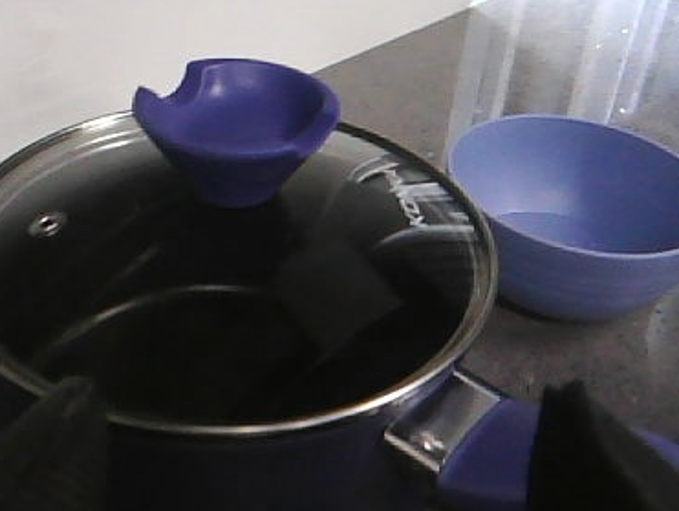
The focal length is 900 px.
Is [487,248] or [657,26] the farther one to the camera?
[657,26]

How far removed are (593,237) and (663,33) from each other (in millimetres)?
400

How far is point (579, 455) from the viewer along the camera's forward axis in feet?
0.318

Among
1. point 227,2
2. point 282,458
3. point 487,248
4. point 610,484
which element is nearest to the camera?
point 610,484

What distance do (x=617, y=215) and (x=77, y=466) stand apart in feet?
1.636

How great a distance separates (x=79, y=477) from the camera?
0.098 m

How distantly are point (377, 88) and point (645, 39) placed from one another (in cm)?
30.0

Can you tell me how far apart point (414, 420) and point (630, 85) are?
1.939 ft

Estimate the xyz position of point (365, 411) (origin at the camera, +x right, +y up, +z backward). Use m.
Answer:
(0.006, -0.039, -0.233)

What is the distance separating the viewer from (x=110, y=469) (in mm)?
231

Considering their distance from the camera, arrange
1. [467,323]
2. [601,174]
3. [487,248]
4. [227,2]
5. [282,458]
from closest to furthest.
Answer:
[282,458], [467,323], [487,248], [601,174], [227,2]

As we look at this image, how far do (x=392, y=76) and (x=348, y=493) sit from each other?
0.522 meters

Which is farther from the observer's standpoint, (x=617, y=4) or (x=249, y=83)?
(x=617, y=4)

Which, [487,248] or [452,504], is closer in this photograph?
[452,504]

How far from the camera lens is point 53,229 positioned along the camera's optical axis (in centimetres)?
27.4

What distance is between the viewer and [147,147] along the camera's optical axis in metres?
0.306

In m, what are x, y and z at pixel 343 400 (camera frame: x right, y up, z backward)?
(0.001, -0.037, -0.234)

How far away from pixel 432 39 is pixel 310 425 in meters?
0.625

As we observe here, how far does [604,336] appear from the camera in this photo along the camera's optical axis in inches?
19.43

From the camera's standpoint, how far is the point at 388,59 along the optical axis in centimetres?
75.4

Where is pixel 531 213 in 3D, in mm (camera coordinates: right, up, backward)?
(118, 26, -556)

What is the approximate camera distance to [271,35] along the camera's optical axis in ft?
2.161

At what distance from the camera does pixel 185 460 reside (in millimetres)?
225
